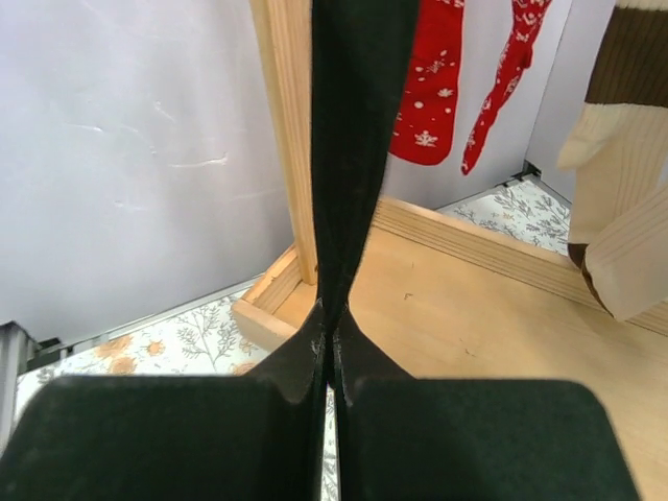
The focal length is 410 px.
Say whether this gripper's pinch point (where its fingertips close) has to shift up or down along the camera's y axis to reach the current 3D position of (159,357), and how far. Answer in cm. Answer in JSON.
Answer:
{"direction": "down", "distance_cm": 9.3}

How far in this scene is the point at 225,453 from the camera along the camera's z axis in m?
0.031

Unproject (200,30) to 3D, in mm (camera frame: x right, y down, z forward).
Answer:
(-118, -199, 360)

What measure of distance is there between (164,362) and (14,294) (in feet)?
0.620

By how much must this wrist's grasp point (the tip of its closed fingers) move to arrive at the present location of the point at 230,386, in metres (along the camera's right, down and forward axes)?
(-0.007, -0.008, -0.115)

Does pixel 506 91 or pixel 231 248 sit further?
pixel 231 248

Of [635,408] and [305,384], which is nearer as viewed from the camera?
[305,384]

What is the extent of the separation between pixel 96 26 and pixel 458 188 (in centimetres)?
49.5

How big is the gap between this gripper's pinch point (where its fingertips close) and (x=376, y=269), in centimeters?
35.8

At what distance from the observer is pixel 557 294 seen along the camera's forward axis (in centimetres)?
46.0

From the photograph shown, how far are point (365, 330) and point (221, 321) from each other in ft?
0.547

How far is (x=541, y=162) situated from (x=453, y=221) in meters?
0.252

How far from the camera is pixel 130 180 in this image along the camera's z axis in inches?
16.63

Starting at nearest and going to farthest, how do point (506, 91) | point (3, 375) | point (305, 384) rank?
point (305, 384)
point (506, 91)
point (3, 375)

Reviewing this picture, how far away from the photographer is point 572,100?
1.794 feet

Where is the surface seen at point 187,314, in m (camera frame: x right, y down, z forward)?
(-0.174, 0.070, 0.484)

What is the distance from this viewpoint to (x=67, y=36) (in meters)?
0.325

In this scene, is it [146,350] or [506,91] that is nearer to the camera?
[506,91]

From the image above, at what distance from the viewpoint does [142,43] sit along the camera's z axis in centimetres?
34.9

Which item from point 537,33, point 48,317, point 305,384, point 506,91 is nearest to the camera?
point 305,384

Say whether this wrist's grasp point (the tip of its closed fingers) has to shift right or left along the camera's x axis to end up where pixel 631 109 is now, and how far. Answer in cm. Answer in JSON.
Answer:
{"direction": "right", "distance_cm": 23.0}

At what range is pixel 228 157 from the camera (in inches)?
17.69

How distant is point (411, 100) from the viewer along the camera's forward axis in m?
0.380

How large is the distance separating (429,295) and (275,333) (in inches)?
7.28

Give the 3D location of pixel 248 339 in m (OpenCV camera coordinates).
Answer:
(-0.094, 0.093, 0.451)

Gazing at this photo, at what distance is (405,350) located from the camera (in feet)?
1.399

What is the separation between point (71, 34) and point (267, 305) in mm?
298
